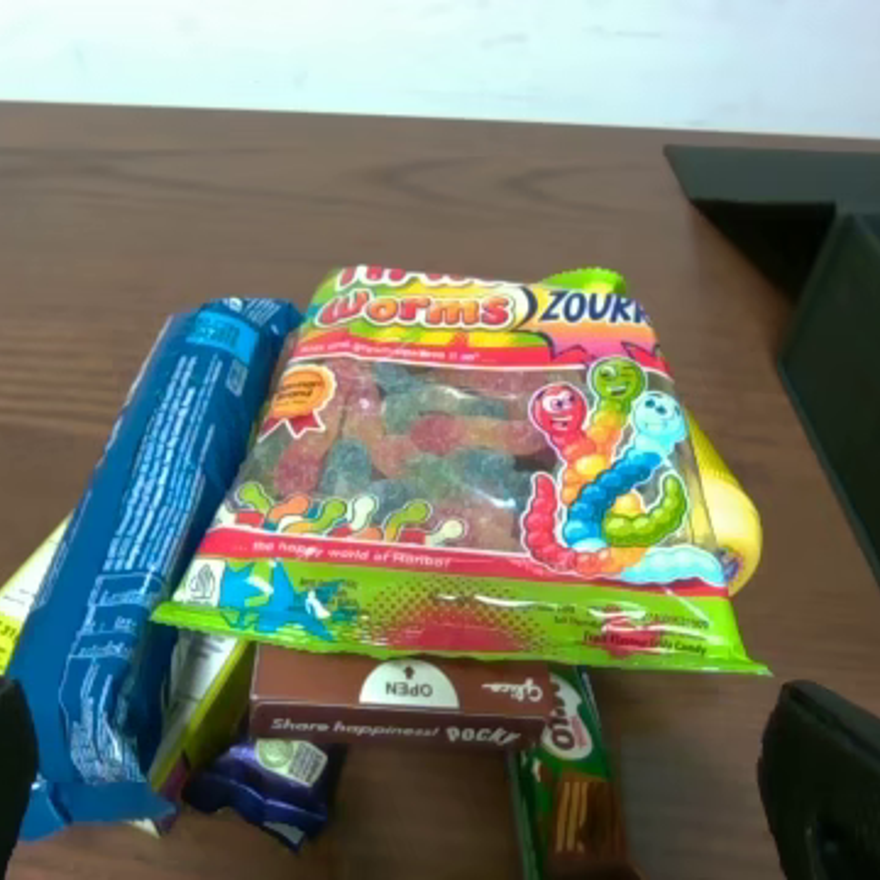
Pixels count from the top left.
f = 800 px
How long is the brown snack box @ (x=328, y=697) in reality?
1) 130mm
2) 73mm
2)
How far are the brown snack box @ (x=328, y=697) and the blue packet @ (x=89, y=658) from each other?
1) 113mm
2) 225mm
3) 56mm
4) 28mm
3)
